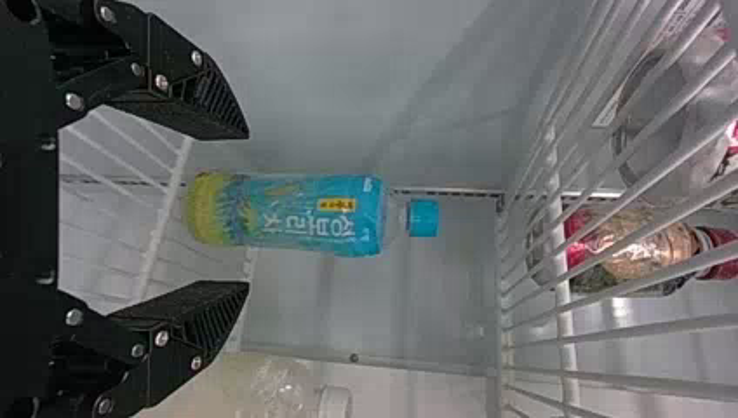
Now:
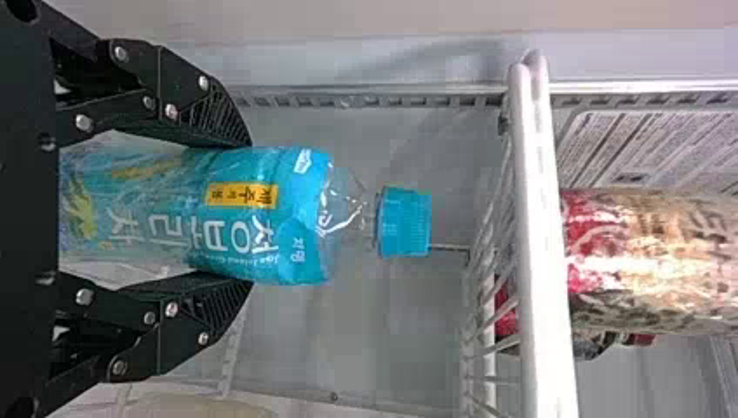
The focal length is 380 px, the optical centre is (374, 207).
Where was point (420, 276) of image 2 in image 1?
[445, 225]
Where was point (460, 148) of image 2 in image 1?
[530, 37]
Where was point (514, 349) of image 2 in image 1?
[579, 284]
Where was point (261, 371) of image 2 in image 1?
[272, 332]
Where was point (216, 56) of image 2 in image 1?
out of view
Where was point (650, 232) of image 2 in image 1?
out of view
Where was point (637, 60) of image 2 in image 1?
out of view
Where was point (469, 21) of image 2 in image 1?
out of view
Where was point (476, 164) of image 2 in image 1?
[542, 64]
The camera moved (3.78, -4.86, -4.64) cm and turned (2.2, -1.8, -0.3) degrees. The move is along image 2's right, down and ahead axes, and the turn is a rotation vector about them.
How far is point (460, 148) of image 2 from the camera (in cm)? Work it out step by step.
In image 1: (530, 37)
Lens distortion: small
With the camera's turn undone = (530, 37) rotated by (-2.2, 1.8, 0.3) degrees = (542, 53)
Shift in y = 53 − 148 = -95 px
Pixels from centre = 53 − 207 = -154 px
Depth = (focal length × move down − pixels from centre × move ahead) ÷ shift = (380 × (-4.86) − (-154) × (-4.64)) ÷ (-95) = (-1846.8 − 714.56) ÷ (-95) = -2561.36 ÷ (-95) = 27.0 cm
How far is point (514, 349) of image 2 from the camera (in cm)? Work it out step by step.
In image 1: (579, 284)
Lens distortion: small
With the camera's turn undone = (579, 284) rotated by (-2.2, 1.8, 0.3) degrees = (596, 302)
Shift in x = 596 − 514 = 82 px
Pixels from centre = 596 − 374 = 222 px
Depth = (focal length × move right − pixels from centre × move ahead) ÷ shift = (380 × 3.78 − 222 × (-4.64)) ÷ 82 = (1436.4 − (-1030.08)) ÷ 82 = 2466.48 ÷ 82 = 30.1 cm
